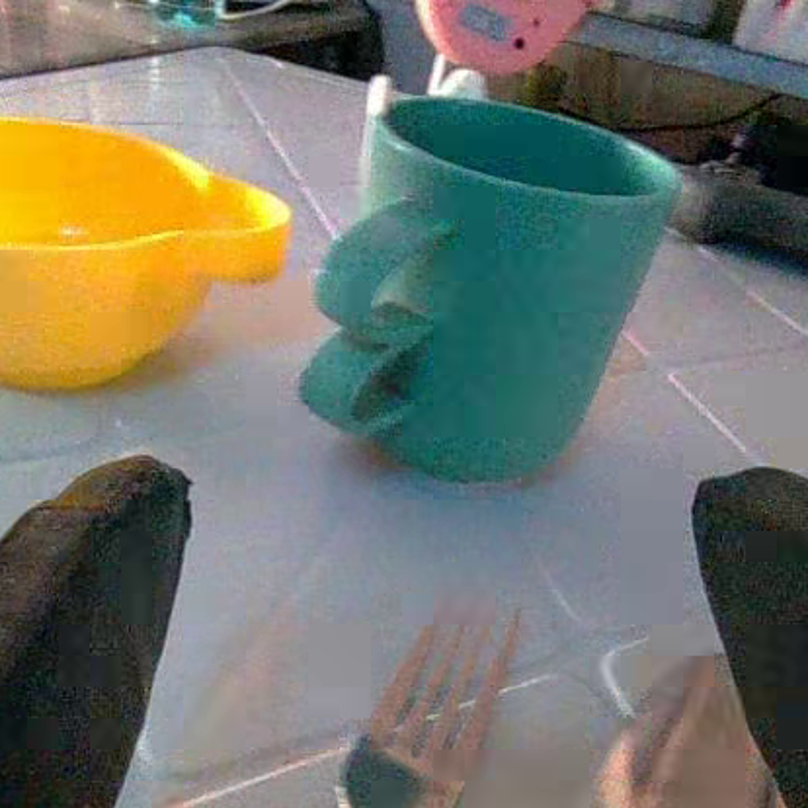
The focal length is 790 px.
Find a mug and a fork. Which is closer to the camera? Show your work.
Mug: at (481, 287), depth: about 17.9 cm
Fork: at (406, 769), depth: about 15.3 cm
Comparison: 15.3 < 17.9
Closer to the camera: fork
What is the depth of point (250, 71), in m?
0.641
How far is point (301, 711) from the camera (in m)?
0.161
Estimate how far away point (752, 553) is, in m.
0.087
